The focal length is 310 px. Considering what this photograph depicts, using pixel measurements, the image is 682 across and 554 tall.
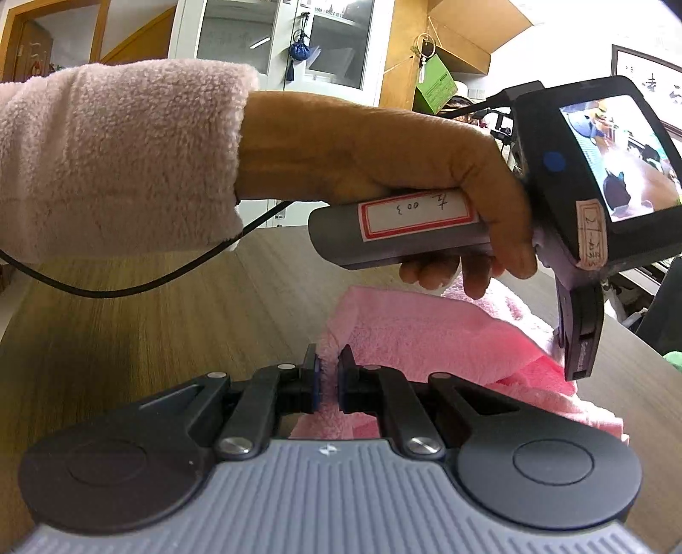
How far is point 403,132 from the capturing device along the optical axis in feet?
0.41

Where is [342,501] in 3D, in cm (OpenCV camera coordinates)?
(0.2, 3.7, 4.4)

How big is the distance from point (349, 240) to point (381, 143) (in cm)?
4.7

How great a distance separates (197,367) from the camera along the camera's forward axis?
21.6 centimetres

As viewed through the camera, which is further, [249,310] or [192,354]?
[249,310]

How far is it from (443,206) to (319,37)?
1.30m

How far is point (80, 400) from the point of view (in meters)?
0.16

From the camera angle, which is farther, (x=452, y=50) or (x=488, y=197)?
(x=452, y=50)

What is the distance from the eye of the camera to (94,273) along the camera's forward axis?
30.3 cm

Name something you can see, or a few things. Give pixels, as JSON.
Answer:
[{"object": "pink fleece sleeve", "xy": [114, 157]}, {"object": "pink towel", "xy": [431, 336]}, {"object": "black cable", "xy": [143, 288]}]

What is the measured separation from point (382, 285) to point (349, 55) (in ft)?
3.98

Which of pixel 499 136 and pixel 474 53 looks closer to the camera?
pixel 499 136

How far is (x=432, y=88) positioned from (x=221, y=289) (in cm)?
204.4

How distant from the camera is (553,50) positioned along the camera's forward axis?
1.32m

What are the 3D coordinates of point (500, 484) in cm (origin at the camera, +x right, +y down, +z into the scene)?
(3.0, 3.7, 4.2)

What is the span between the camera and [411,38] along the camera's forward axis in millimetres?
1442

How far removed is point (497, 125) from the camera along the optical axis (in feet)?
3.99

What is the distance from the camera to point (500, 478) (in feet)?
0.14
